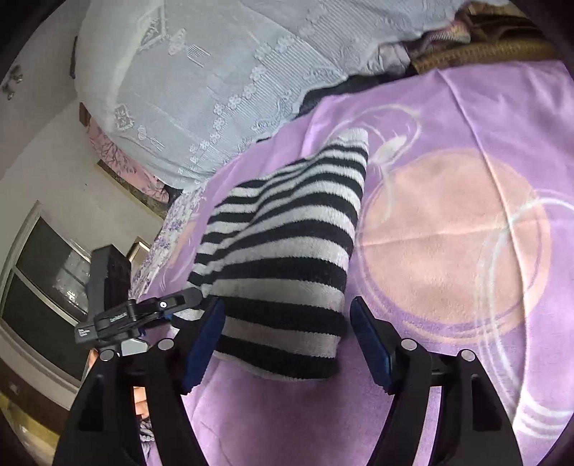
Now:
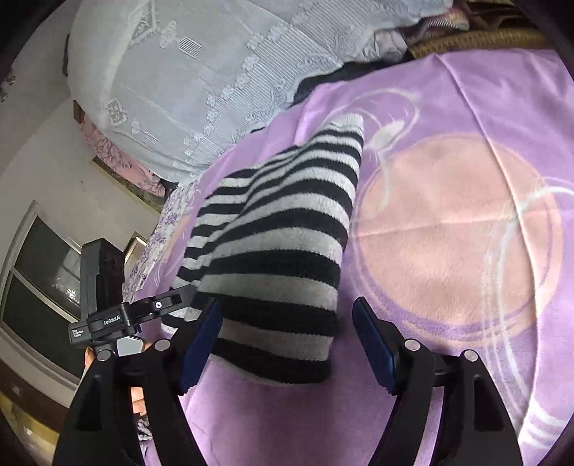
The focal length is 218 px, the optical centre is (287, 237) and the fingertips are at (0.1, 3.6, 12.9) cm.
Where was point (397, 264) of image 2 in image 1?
[398, 271]
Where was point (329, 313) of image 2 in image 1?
[337, 314]
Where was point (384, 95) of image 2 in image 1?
[388, 111]
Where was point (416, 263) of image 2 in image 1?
[416, 270]
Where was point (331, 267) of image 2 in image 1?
[339, 273]
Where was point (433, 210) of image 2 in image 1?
[432, 221]
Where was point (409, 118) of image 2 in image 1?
[411, 134]
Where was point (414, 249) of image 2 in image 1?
[413, 257]
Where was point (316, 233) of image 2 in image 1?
[326, 242]
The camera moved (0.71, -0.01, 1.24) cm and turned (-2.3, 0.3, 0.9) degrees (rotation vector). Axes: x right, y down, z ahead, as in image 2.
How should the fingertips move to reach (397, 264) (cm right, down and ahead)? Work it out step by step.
Match in image 1: (398, 271)
Lens distortion: too large to triangulate
Estimated depth ≈ 11.8 cm
Right of the camera ≈ 6.6 cm
Down from the camera ≈ 1.6 cm
From the fingertips = (right, down, depth) − fingertips = (6.6, 1.6, 11.8) − (0.1, 3.6, 12.9) = (6.5, -2.0, -1.1) cm
Would the fingertips close on that exact spot? no
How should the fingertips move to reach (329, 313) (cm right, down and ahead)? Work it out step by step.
Match in image 1: (337, 314)
Lens distortion: too large to triangulate
Estimated depth ≈ 11.3 cm
Right of the camera ≈ 2.3 cm
Down from the camera ≈ 4.2 cm
From the fingertips = (right, down, depth) − fingertips = (2.3, 4.2, 11.3) − (0.1, 3.6, 12.9) = (2.2, 0.6, -1.6) cm
Would the fingertips close on that exact spot? maybe
